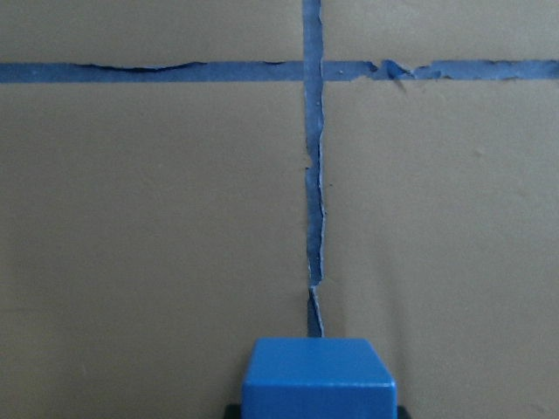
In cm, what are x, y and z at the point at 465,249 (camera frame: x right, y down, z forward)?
(9.0, 2.0, 19.7)

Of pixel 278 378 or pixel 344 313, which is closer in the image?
pixel 278 378

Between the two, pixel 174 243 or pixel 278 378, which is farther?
pixel 174 243

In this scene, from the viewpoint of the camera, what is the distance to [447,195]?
0.648 feet

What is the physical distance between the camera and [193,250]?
0.635 feet

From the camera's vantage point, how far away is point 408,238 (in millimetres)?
196

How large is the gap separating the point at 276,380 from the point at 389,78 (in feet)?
0.484

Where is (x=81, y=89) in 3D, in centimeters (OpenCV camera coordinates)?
(-9.6, -5.7, 19.5)

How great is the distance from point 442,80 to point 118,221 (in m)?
0.172

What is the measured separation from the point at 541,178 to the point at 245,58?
0.157m

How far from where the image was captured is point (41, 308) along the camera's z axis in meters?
0.191

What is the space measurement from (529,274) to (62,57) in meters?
0.251

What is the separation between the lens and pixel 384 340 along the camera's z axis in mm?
194

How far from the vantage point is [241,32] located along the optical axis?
0.198m

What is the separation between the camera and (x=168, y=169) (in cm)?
19.5

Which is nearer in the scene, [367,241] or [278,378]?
[278,378]

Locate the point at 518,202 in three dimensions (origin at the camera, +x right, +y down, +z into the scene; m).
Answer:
(0.117, -0.003, 0.198)

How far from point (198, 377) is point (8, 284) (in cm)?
10.0

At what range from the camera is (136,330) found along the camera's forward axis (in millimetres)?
191

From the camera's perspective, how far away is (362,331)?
194 mm

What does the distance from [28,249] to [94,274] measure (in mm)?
34
